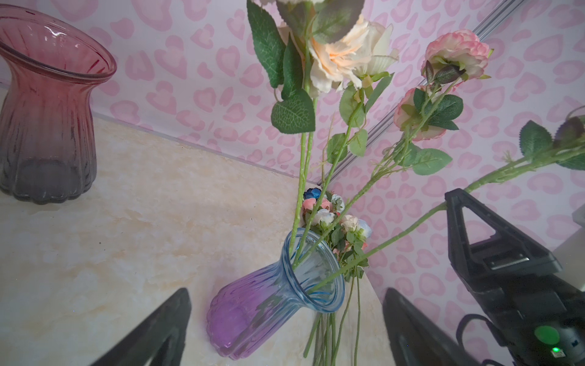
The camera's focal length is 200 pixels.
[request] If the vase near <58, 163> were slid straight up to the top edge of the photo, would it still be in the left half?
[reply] yes
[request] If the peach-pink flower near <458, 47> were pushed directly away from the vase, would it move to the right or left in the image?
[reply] right
